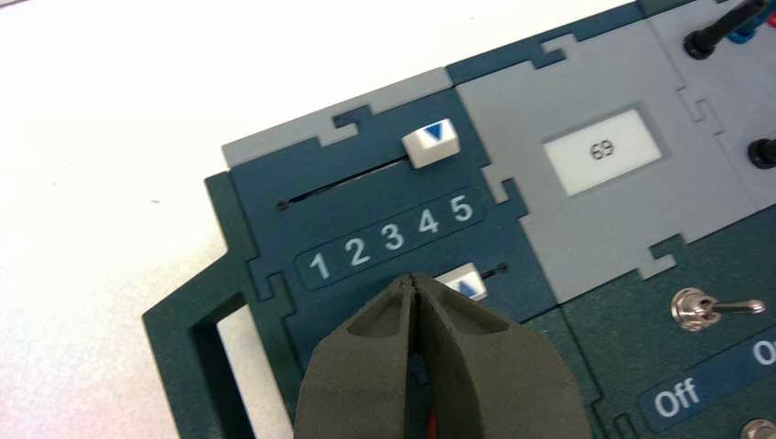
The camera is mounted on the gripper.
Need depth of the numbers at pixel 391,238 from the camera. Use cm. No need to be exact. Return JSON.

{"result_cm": 15}

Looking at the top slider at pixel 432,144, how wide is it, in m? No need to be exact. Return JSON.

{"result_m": 0.02}

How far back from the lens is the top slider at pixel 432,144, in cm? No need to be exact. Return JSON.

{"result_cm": 15}

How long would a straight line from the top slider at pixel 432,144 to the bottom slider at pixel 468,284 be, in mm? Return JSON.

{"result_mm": 54}

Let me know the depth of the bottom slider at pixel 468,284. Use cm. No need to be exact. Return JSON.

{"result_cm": 15}

